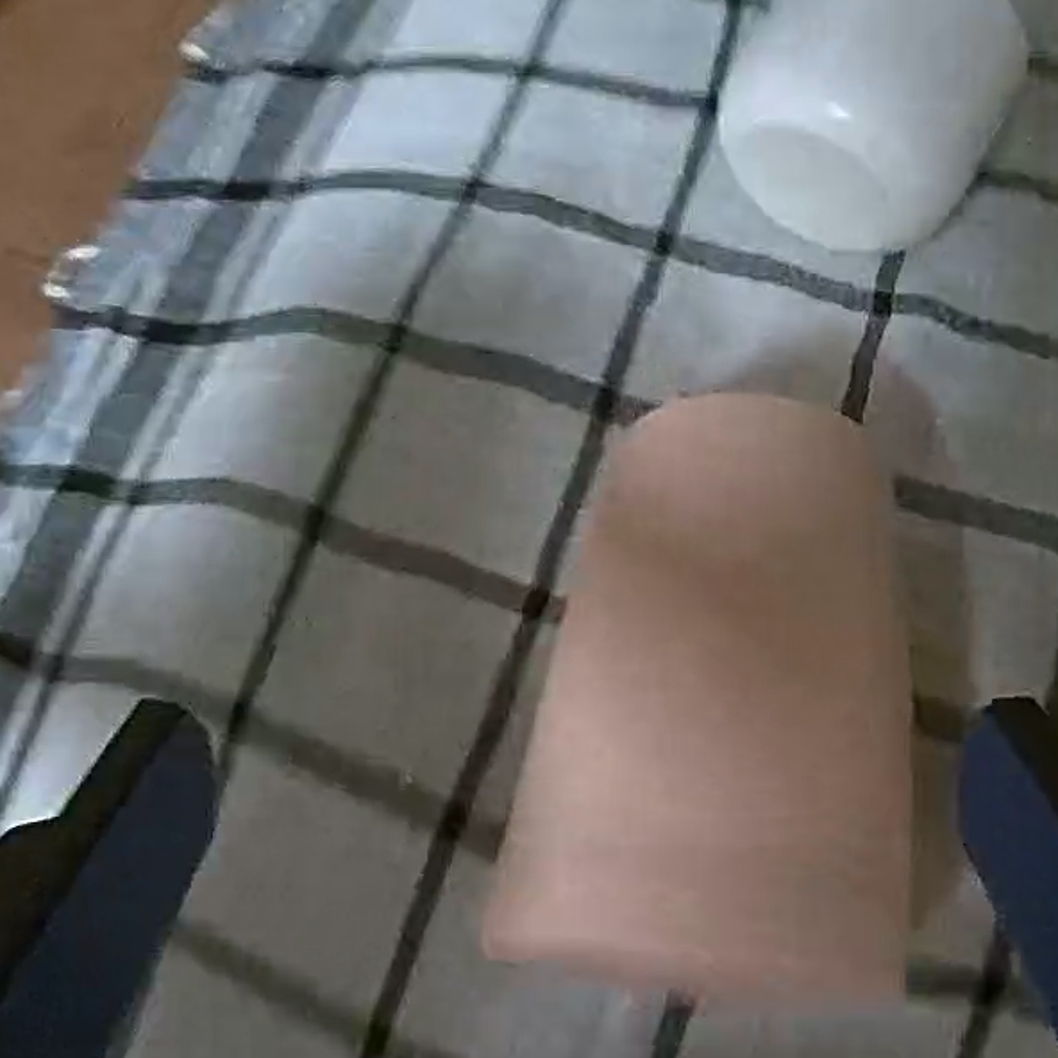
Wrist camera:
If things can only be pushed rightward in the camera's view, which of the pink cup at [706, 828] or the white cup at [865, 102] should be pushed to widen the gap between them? The white cup
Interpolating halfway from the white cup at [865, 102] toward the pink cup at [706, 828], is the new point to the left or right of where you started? Left
